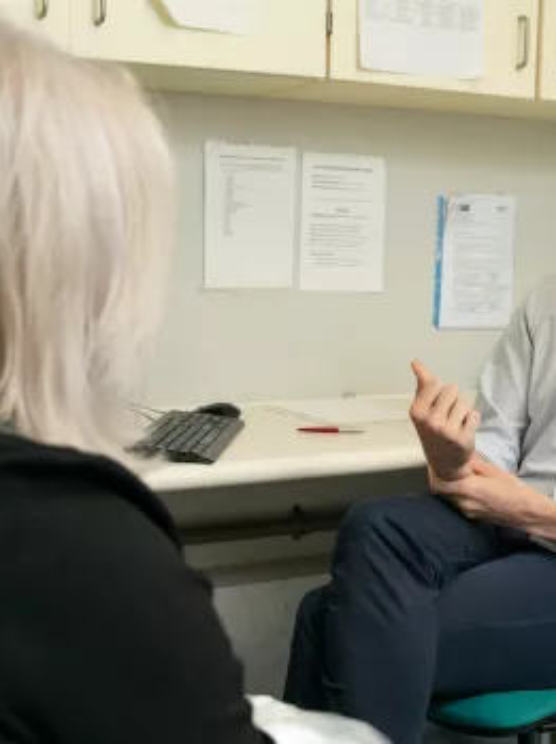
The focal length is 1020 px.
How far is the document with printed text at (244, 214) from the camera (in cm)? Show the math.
Opposite edges: (250, 145), (250, 288)
Actual size ≈ 32.1 cm
Size in the image = 288 - 145 = 143 px
Distance = focal length * actual size / size in the image = 1020 * 32.1 / 143 = 229.0 cm
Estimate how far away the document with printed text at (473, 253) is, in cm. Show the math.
Opposite edges: (476, 194), (472, 329)
Actual size ≈ 33.8 cm
Size in the image = sqrt((476 - 472)^2 + (329 - 194)^2) = 135 px
Distance = focal length * actual size / size in the image = 1020 * 33.8 / 135 = 255.4 cm
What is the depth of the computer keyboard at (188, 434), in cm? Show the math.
Opposite edges: (133, 449), (243, 421)
Actual size ≈ 20.1 cm
Size in the image = sqrt((243 - 133)^2 + (449 - 421)^2) = 114 px
Distance = focal length * actual size / size in the image = 1020 * 20.1 / 114 = 179.8 cm
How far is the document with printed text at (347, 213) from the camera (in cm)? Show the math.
Opposite edges: (344, 154), (340, 291)
Actual size ≈ 32.1 cm
Size in the image = sqrt((344 - 340)^2 + (291 - 154)^2) = 137 px
Distance = focal length * actual size / size in the image = 1020 * 32.1 / 137 = 239.0 cm
